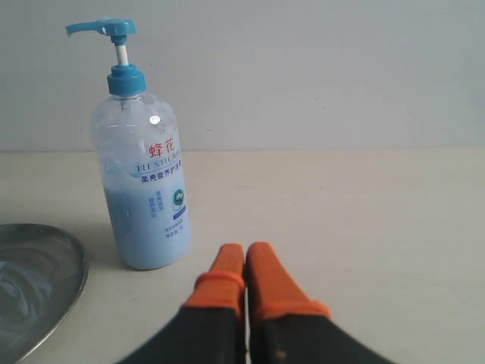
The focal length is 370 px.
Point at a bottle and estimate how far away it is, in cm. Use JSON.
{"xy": [133, 124], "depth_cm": 34.9}
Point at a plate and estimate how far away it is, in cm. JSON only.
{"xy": [42, 259], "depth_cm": 43.7}
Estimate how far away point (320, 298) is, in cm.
37.3
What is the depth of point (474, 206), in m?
0.503
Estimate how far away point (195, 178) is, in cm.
60.9
